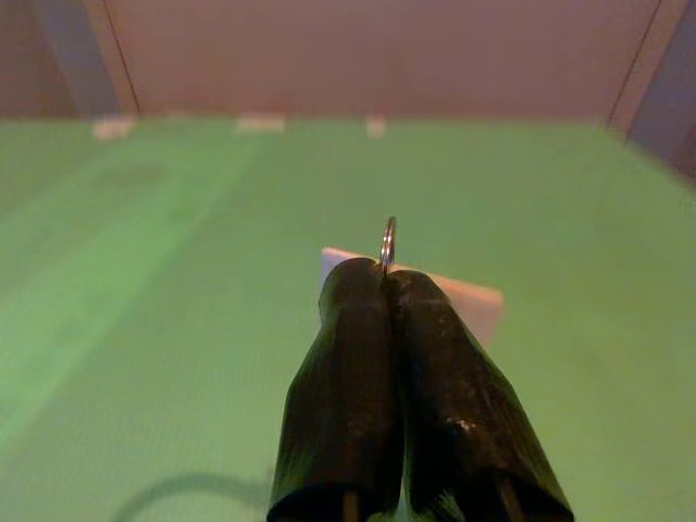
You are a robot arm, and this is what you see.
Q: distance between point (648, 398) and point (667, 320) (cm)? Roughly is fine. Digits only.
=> 6
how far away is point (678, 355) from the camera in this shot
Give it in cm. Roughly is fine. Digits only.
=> 20
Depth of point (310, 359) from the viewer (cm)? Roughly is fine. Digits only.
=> 7
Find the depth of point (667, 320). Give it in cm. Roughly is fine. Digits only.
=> 22
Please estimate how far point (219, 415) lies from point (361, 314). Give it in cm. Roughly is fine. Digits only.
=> 12
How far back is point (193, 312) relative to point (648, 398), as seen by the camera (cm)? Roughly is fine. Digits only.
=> 3
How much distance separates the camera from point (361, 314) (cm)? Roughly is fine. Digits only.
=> 7
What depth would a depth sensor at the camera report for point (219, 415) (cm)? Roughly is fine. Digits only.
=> 17
